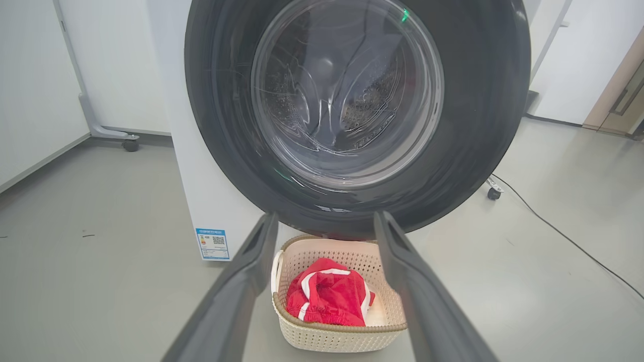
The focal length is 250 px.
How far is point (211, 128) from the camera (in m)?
0.395
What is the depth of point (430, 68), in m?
0.388
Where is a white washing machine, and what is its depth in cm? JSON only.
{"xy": [345, 101], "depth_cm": 45.0}
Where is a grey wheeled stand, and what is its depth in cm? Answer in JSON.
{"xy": [128, 144], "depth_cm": 101.0}
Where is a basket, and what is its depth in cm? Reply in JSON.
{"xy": [318, 337], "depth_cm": 39.0}
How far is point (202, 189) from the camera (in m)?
0.490
